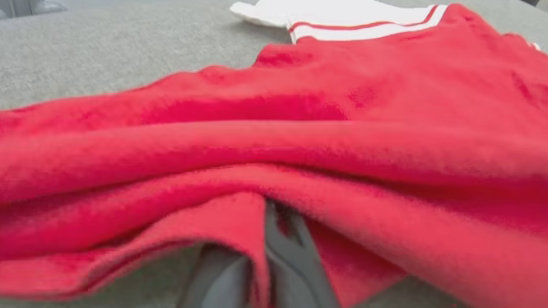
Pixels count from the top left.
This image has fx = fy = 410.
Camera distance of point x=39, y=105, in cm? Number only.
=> 15.5
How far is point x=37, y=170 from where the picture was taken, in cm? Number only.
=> 10.1
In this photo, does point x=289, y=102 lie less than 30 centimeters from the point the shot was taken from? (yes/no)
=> Yes.
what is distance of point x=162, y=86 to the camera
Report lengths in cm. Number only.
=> 18.2
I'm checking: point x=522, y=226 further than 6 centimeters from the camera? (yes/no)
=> Yes.
